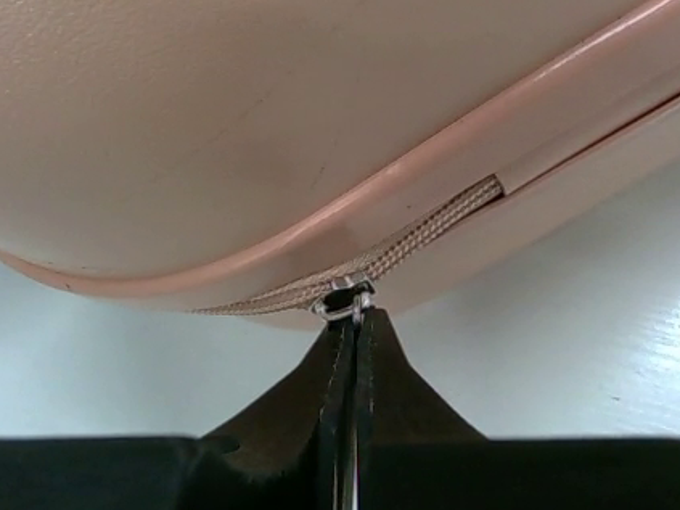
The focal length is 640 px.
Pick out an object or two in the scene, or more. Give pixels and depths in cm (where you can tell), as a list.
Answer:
- luggage (272, 13): 8.9 cm
- zipper track (423, 237)

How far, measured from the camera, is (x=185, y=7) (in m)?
0.088

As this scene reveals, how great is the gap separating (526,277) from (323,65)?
170 mm

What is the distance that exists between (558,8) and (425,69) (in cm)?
2.2

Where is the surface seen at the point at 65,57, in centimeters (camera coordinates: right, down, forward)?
(-3.8, -2.8, 9.2)

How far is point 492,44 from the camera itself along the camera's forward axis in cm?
9.6

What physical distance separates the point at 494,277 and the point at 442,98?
15.6 centimetres

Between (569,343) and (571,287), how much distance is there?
2.2 centimetres

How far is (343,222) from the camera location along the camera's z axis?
0.119 metres

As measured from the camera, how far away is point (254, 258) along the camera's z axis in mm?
124

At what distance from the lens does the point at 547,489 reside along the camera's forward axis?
33 mm

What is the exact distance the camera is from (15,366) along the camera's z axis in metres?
0.313

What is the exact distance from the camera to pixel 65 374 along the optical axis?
30.1 centimetres

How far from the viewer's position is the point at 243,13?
89 mm

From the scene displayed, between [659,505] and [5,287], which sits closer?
[659,505]

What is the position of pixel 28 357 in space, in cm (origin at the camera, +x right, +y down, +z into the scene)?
(-14.6, 4.8, 31.2)

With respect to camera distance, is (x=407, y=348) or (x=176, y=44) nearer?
(x=176, y=44)

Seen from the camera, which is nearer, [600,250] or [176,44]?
[176,44]
